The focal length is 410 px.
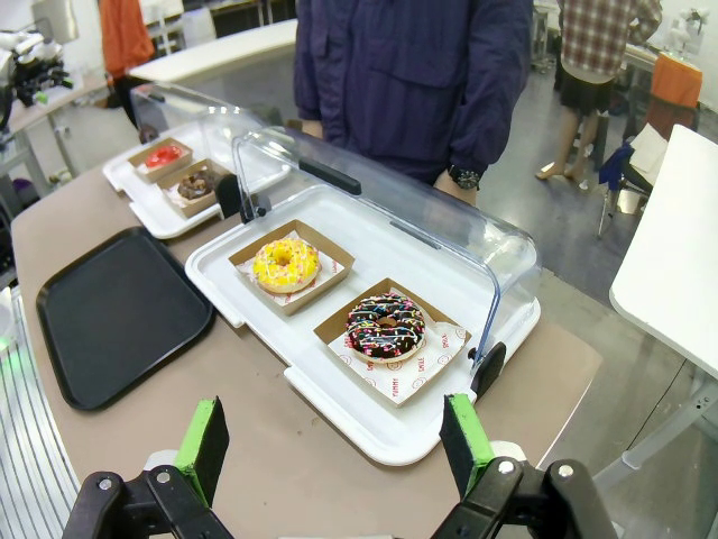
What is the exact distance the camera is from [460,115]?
695 millimetres

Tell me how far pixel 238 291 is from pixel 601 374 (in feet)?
4.823

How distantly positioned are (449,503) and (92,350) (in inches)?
20.43

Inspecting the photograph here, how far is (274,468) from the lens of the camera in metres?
0.391

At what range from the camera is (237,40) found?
2039mm

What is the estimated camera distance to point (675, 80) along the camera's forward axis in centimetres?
159.0

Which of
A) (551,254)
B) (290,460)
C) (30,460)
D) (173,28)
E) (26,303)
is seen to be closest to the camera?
(290,460)

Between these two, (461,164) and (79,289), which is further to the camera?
(461,164)

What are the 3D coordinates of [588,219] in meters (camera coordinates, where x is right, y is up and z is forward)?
(1.368, 0.348, 2.139)

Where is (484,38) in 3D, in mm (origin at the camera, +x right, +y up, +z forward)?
(214, 410, 589)

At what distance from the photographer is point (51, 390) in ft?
1.476

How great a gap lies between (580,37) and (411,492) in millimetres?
2310

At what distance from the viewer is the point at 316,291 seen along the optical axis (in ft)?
1.781

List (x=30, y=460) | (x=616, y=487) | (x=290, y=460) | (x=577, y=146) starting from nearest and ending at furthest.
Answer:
(x=290, y=460), (x=30, y=460), (x=616, y=487), (x=577, y=146)

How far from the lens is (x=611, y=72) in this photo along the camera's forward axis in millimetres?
1752

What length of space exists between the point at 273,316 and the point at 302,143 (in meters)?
0.234

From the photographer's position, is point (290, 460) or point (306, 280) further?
point (306, 280)

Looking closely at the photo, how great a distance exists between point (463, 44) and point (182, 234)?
611 millimetres

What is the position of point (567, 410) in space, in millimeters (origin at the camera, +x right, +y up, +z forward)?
(245, -156, 417)

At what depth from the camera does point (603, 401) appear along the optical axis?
131.5cm

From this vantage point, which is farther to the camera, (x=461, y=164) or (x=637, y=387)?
(x=637, y=387)

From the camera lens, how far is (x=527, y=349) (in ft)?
1.576

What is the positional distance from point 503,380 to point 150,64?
2.397 m
